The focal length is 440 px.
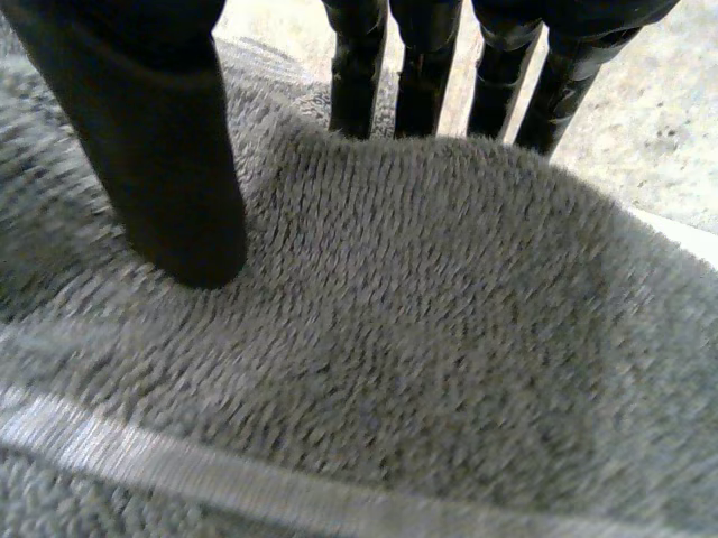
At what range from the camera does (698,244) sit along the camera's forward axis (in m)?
0.392

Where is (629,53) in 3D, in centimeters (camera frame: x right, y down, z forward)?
(26.8, -20.7, 42.6)

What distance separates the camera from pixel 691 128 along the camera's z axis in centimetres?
41.2

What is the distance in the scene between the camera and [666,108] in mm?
420

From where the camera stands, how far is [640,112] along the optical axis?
43.2 cm

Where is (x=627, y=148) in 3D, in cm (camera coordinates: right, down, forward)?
(27.7, -11.9, 44.5)

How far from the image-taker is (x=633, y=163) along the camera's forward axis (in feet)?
1.462

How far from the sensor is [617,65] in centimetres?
43.5

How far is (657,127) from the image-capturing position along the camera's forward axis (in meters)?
0.427

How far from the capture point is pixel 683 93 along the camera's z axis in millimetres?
410

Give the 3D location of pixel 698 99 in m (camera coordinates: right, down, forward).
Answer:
(0.317, -0.154, 0.404)

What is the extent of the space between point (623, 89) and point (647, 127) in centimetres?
4.5

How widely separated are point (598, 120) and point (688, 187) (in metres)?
0.108

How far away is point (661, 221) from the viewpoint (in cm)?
43.3
